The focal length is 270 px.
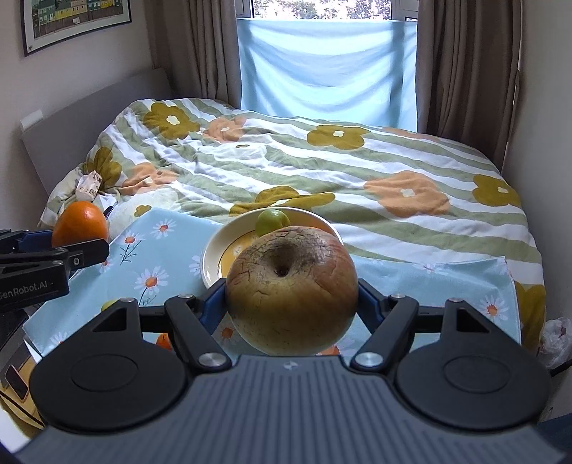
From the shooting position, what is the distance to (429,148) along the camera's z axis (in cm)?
103.6

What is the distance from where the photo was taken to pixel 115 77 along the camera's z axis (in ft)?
4.00

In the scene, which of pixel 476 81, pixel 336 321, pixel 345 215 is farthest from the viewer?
pixel 476 81

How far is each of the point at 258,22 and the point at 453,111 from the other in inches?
49.69

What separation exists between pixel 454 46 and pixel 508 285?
4.070ft

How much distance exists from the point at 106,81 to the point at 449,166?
187.9 cm

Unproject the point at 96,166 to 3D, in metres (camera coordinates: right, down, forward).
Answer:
(-0.917, -0.257, 1.004)

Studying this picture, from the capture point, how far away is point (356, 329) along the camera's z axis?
0.30 metres

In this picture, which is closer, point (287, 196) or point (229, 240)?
point (229, 240)

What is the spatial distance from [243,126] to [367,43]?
0.86 metres

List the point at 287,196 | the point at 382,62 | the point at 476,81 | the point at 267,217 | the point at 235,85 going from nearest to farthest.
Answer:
the point at 267,217 < the point at 287,196 < the point at 476,81 < the point at 382,62 < the point at 235,85

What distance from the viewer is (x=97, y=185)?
95.1 cm

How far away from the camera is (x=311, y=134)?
1170mm

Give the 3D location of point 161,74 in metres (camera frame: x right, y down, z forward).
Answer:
(-0.877, -1.003, 1.479)

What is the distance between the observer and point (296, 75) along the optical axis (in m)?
1.49

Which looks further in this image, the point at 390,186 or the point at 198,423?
the point at 390,186

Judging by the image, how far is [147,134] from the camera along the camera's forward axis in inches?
45.68

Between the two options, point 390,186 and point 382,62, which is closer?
point 390,186

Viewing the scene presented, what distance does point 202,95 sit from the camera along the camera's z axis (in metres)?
1.58

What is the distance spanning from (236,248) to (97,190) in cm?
94.5

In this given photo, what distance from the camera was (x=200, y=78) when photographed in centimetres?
150.1

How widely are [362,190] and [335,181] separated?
0.335 ft

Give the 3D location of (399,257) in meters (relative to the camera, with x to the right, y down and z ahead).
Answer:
(0.274, 0.092, 0.621)
